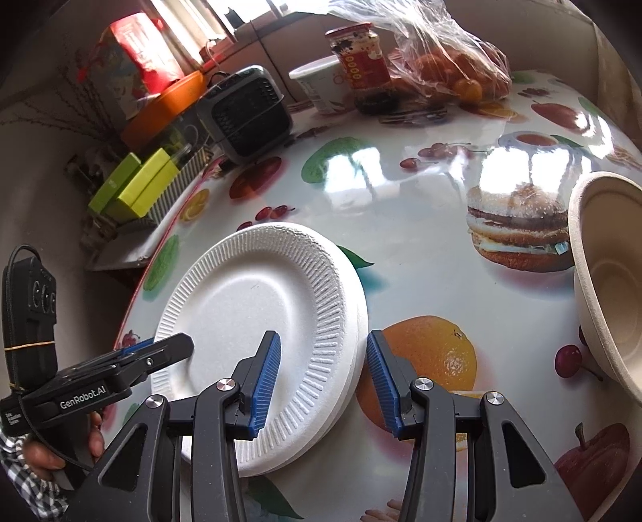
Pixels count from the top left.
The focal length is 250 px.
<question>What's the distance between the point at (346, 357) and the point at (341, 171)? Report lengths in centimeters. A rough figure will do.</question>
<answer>19 centimeters</answer>
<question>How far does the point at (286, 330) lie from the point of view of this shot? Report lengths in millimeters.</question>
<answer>142 millimeters</answer>
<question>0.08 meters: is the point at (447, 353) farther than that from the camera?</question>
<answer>Yes</answer>
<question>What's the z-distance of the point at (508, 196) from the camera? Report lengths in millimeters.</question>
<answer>139 millimeters</answer>
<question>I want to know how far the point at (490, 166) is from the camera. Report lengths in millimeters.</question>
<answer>159 millimeters</answer>
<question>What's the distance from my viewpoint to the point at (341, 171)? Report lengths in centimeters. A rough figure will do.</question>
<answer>23 centimeters</answer>
